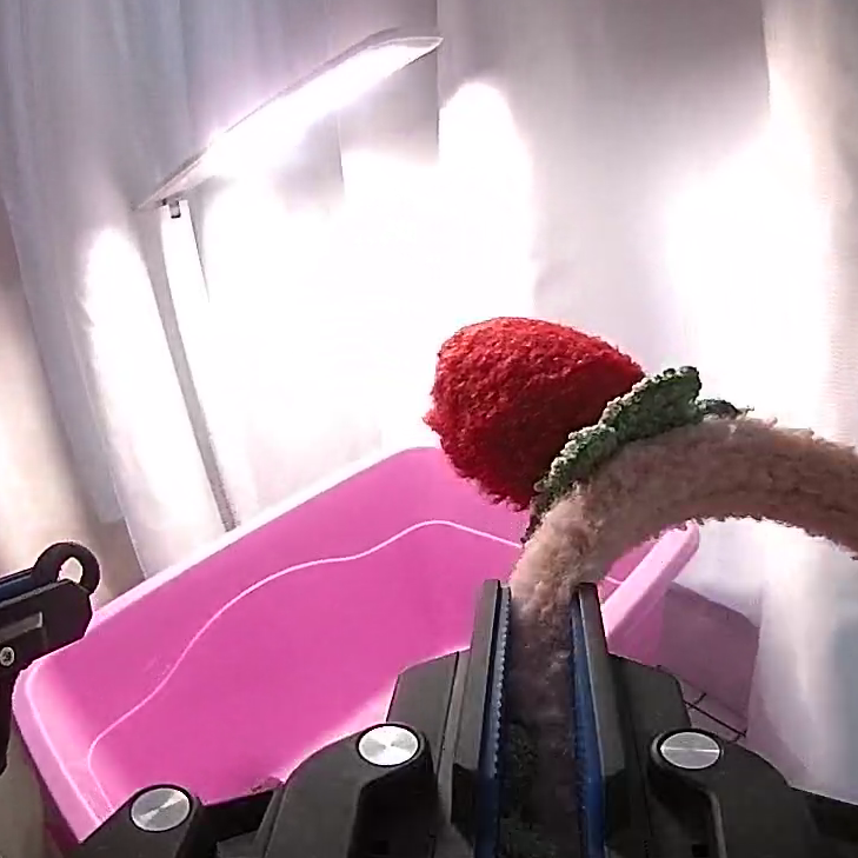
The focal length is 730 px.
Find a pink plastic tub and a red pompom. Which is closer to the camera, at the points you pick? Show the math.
Pink plastic tub: pixel (265, 650), depth ~ 45.8 cm
Red pompom: pixel (519, 385), depth ~ 17.1 cm
Comparison: 17.1 < 45.8
Answer: red pompom
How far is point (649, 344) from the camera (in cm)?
45.0
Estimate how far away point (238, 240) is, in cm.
55.1
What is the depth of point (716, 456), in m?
0.14
